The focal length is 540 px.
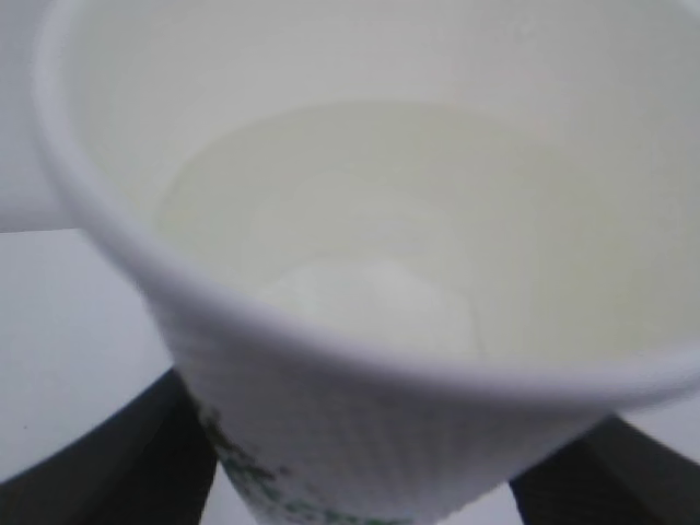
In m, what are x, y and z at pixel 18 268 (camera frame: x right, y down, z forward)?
(-0.186, 0.013, 0.305)

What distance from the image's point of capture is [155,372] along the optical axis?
0.25 metres

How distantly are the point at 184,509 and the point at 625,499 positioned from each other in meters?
0.07

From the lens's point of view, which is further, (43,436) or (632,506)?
(43,436)

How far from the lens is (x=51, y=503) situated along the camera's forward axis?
6.3 centimetres

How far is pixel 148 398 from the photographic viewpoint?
0.296 ft

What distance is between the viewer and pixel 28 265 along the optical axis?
0.31 meters

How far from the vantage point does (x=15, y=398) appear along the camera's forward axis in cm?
23.7

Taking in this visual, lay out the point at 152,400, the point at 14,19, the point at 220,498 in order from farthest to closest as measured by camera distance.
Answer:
1. the point at 14,19
2. the point at 220,498
3. the point at 152,400

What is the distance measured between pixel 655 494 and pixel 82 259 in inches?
12.38

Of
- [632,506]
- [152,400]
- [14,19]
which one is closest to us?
[632,506]

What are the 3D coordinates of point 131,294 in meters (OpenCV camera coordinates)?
(-0.119, 0.027, 0.294)

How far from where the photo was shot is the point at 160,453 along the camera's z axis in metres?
0.08

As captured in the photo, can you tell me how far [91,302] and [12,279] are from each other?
50 millimetres

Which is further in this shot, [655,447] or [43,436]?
[43,436]

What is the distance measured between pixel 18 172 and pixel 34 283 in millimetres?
81

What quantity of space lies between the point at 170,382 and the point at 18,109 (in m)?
0.28

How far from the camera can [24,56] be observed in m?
0.29

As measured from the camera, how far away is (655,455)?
0.08 meters

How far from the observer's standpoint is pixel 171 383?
97 mm

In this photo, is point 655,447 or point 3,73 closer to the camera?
point 655,447

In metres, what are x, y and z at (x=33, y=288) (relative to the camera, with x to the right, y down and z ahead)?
(-0.171, 0.023, 0.293)
